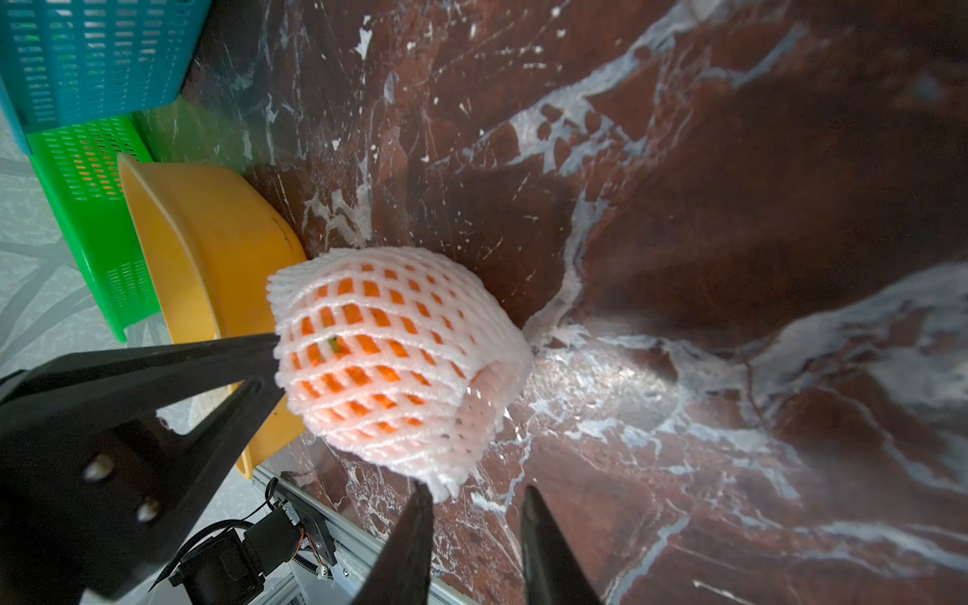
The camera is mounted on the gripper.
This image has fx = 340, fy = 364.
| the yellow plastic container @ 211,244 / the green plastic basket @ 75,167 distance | 32.4 centimetres |
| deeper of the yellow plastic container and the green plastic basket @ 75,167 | the green plastic basket |
